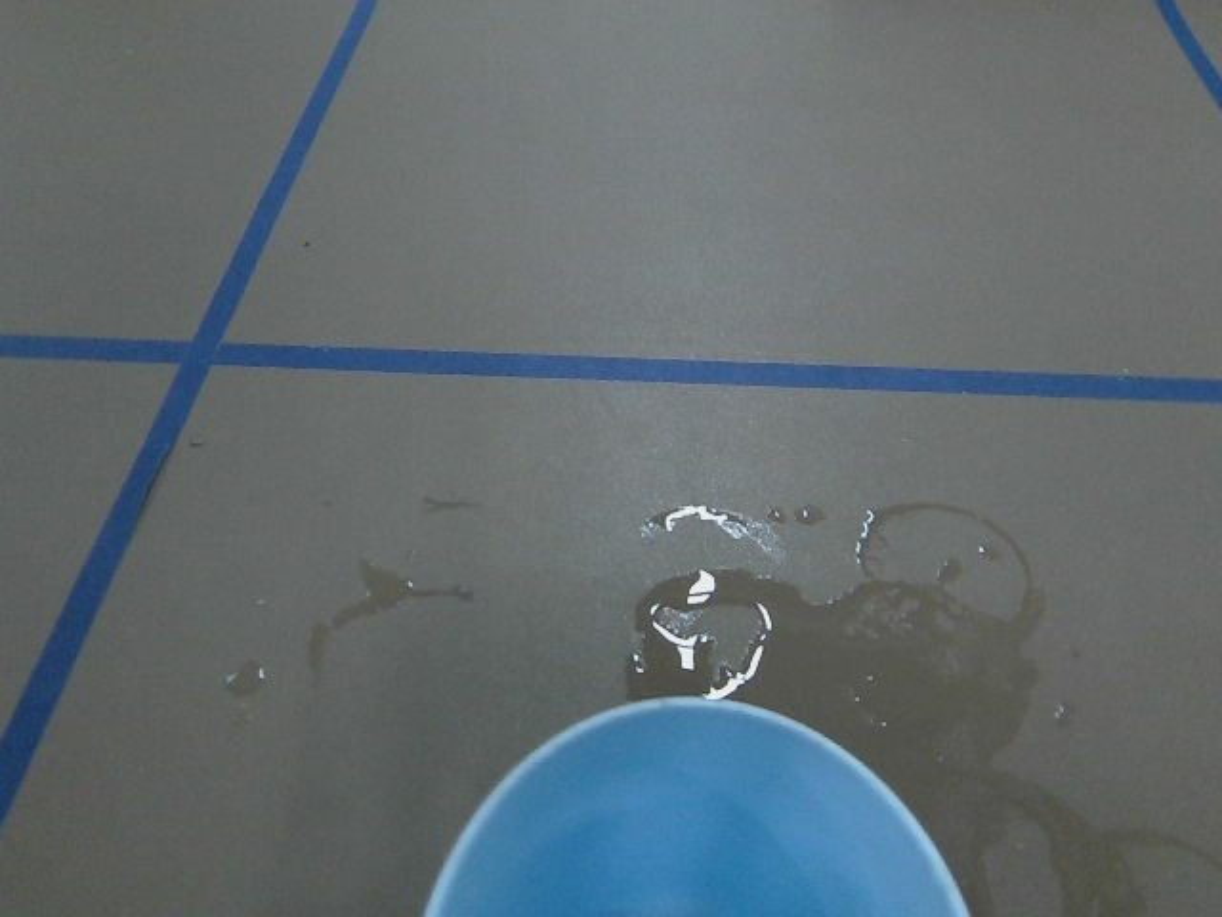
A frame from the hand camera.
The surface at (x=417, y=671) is 0 mm above the table.
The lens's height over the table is 217 mm.
